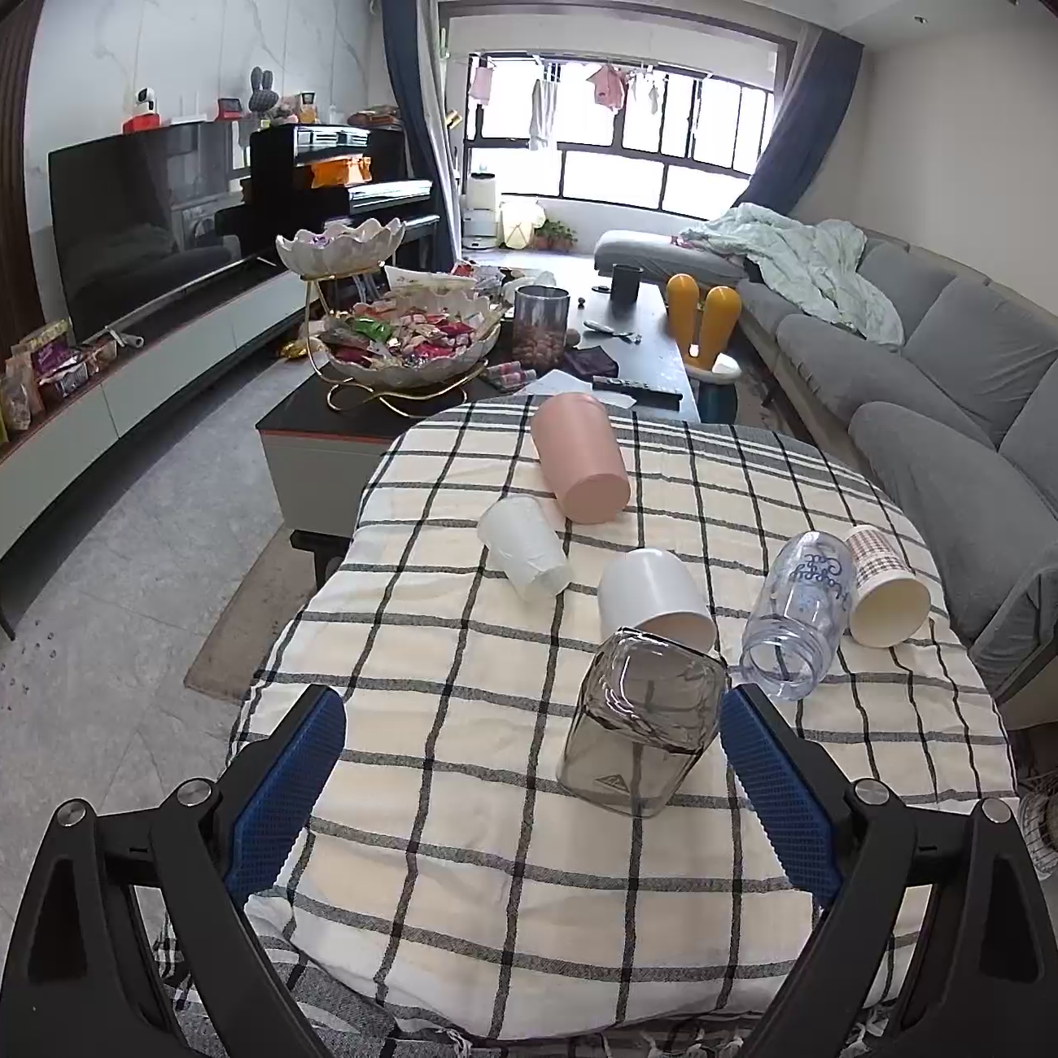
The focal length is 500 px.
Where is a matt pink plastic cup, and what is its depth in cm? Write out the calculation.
Location: (580, 461)
Opposite edges: (542, 471), (618, 445)
Size in pixels = sqrt((618 - 542)**2 + (471 - 445)**2) = 80 px
Actual size ~ 6.7 cm
Depth = focal length * actual size / size in pixels = 500 * 6.7 / 80 = 41.9 cm
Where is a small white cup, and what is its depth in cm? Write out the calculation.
Location: (649, 589)
Opposite edges: (598, 591), (705, 603)
Size in pixels = sqrt((705 - 598)**2 + (603 - 591)**2) = 108 px
Actual size ~ 6.7 cm
Depth = focal length * actual size / size in pixels = 500 * 6.7 / 108 = 31.0 cm
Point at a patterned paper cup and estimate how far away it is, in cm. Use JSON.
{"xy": [893, 604], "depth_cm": 31.2}
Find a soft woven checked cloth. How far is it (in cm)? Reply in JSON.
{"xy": [490, 905], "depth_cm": 20.4}
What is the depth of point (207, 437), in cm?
140.6
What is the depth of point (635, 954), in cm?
18.7
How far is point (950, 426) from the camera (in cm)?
102.8
